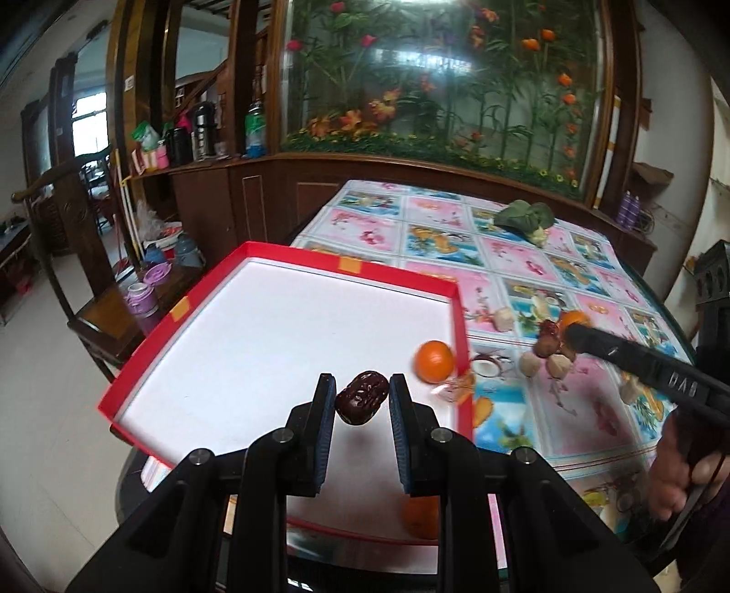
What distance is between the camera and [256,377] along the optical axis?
211mm

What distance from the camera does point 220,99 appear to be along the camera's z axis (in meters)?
1.153

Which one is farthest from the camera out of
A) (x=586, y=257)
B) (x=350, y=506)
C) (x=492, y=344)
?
(x=586, y=257)

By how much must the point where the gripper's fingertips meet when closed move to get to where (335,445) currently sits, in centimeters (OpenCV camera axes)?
(-1.8, 5.9, 4.6)

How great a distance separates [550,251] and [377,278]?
0.434 m

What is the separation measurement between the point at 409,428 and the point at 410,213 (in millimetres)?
537

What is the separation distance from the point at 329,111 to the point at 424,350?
142.6 centimetres

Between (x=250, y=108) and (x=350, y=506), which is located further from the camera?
(x=250, y=108)

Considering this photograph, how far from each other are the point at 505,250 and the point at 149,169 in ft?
6.356

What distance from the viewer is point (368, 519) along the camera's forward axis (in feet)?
0.456

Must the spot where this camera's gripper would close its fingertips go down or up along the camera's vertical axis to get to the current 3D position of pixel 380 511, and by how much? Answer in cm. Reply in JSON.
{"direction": "down", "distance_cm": 9.3}

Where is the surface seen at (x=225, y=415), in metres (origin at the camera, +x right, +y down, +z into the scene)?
(-0.101, 0.078, 0.179)

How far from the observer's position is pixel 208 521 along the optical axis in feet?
0.154

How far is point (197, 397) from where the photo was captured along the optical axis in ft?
0.608

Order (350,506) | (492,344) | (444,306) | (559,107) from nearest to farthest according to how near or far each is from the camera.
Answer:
(350,506) → (492,344) → (444,306) → (559,107)

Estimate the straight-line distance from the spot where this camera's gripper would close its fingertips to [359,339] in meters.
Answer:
0.127

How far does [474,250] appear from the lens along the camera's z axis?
44.9 centimetres

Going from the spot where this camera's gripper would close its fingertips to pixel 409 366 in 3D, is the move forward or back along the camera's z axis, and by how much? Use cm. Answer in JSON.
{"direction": "forward", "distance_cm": 10.9}

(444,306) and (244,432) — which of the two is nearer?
(244,432)

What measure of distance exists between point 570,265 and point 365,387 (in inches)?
22.20

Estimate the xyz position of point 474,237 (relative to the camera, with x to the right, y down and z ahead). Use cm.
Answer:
(21.3, -13.6, 49.5)

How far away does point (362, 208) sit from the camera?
1.788 ft

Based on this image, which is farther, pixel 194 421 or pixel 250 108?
pixel 250 108

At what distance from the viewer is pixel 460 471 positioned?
0.200ft

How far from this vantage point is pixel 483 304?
13.04 inches

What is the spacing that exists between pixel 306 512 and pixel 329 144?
1488 mm

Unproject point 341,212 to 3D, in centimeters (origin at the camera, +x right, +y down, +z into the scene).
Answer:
(-3.8, -18.1, 50.9)
